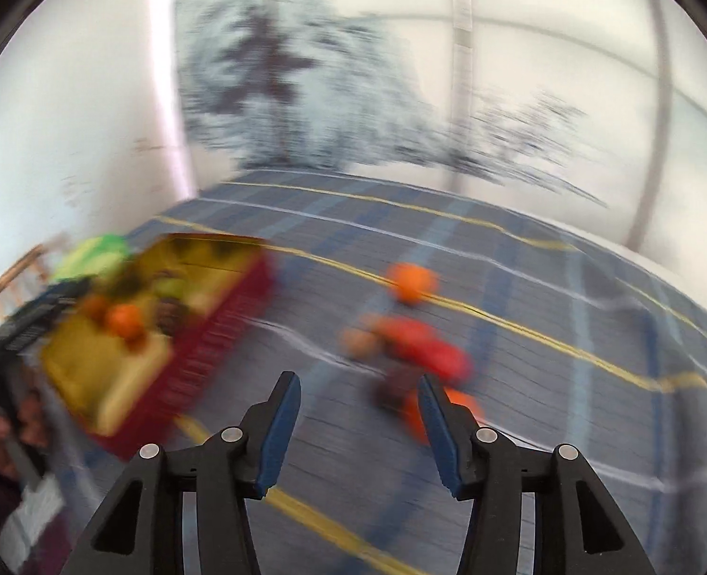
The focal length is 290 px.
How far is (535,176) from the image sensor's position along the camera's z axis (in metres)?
0.53

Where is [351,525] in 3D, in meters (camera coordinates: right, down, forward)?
(-0.002, 0.129, 0.120)

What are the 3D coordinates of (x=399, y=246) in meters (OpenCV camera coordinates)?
(0.058, -0.052, 0.362)

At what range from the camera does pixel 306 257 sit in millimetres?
344

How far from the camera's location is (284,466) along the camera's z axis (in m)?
0.15

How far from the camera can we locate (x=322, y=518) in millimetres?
123

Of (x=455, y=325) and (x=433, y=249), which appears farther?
(x=433, y=249)

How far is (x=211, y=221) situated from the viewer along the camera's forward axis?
1.513ft

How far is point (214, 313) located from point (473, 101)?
2.161 feet

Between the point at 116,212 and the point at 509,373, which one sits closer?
the point at 509,373

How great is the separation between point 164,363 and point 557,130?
750 millimetres

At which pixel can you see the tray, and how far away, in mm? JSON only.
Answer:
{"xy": [120, 378], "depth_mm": 197}

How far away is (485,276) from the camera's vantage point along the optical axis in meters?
0.31

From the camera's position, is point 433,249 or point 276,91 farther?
point 276,91

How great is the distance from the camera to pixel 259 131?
2.511 ft

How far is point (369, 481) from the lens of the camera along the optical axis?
143 mm

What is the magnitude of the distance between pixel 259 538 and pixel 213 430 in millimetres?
84

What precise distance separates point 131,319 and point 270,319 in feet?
0.49
